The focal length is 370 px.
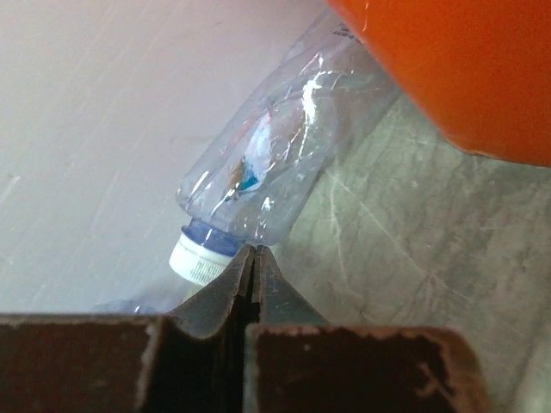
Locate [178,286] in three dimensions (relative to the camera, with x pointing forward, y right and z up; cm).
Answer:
(22.2, -5.8, -4.8)

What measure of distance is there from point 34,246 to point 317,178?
14.3 centimetres

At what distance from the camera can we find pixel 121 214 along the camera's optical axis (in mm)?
198

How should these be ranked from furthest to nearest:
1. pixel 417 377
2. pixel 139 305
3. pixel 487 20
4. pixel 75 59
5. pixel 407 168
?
pixel 139 305
pixel 75 59
pixel 407 168
pixel 487 20
pixel 417 377

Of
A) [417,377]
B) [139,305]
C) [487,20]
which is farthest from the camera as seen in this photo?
[139,305]

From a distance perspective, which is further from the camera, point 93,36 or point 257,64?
point 257,64

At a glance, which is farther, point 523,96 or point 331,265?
point 331,265

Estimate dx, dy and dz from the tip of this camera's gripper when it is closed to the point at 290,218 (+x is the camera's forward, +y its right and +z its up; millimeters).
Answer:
(31, 15, 12)

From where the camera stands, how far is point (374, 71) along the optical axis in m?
0.171

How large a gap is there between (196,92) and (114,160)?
0.056 m

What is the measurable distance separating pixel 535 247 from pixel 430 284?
0.031 metres

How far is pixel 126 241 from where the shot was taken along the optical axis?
203 mm

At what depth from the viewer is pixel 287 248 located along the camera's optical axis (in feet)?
0.576

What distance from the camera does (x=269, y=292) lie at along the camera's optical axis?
0.307ft

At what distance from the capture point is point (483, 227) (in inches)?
4.61

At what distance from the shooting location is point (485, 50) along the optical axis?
83mm

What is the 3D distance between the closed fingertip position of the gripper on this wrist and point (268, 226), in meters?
0.029

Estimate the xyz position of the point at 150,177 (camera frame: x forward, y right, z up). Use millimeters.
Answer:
(201, -68, 16)

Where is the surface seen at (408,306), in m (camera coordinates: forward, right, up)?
(0.122, 0.044, -0.033)

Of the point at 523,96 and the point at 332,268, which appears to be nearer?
the point at 523,96

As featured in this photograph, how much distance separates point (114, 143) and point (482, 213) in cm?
16.7

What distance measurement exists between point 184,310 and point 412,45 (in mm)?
87

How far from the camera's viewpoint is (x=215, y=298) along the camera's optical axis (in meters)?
0.089

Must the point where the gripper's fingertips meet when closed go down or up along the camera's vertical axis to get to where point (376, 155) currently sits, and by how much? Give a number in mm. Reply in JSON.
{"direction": "up", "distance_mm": 41}

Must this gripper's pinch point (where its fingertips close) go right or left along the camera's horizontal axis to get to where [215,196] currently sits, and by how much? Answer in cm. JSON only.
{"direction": "left", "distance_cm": 1.9}

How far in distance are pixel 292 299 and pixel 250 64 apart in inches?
6.33

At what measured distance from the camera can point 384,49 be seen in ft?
0.341
